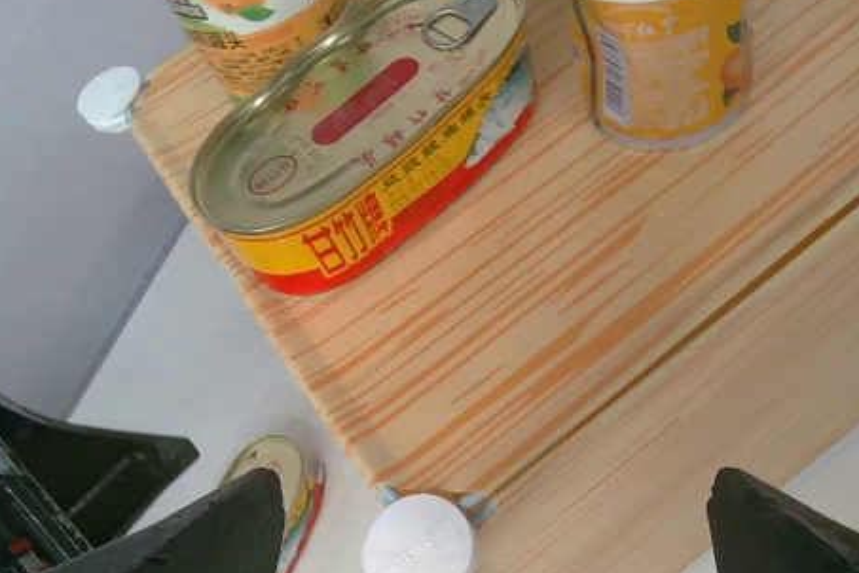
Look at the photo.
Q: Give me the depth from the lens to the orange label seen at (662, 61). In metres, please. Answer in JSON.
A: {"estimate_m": 0.24}
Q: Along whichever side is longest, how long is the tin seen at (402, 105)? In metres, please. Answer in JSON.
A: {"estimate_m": 0.14}
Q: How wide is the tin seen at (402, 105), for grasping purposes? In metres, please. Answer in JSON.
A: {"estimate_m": 0.08}
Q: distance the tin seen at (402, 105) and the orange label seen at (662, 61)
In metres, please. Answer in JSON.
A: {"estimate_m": 0.09}
